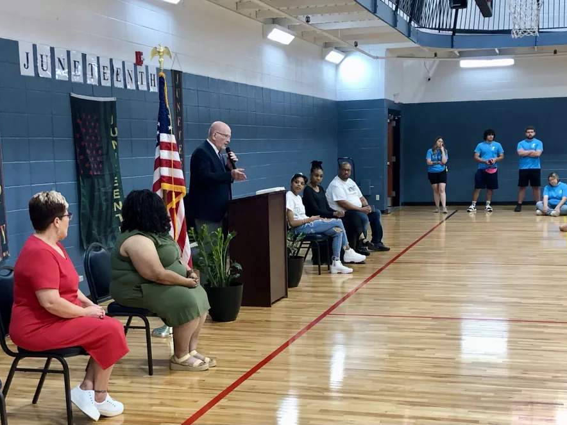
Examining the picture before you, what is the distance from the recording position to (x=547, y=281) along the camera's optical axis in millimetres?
6722

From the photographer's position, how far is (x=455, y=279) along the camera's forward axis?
6922 millimetres

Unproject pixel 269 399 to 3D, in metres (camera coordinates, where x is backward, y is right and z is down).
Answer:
(-3.65, -0.08, 1.00)

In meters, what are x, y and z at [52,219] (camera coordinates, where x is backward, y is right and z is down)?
(-3.27, -1.10, 0.03)

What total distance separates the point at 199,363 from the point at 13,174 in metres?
2.27

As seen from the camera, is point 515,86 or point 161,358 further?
point 515,86

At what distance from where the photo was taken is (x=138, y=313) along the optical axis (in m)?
4.09

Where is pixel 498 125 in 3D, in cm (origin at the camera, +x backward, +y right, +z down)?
(-1447, 456, -185)

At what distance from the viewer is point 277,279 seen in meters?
6.01

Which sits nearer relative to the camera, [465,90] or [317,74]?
[317,74]

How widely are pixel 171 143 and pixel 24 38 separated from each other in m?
1.48

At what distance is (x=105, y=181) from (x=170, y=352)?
2.27 metres

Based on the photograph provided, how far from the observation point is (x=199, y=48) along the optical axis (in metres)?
8.01

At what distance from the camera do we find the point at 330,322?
531 centimetres

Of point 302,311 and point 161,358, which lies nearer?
point 161,358

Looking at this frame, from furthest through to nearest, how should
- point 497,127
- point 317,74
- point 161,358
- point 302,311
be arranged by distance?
point 497,127 → point 317,74 → point 302,311 → point 161,358

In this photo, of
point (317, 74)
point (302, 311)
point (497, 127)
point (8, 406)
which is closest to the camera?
point (8, 406)

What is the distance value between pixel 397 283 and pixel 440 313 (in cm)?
129

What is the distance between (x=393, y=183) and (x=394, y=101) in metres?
1.93

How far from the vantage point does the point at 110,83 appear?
6390 mm

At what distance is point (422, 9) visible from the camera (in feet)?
40.9

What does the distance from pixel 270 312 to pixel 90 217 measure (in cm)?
184

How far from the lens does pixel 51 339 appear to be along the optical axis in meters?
3.23
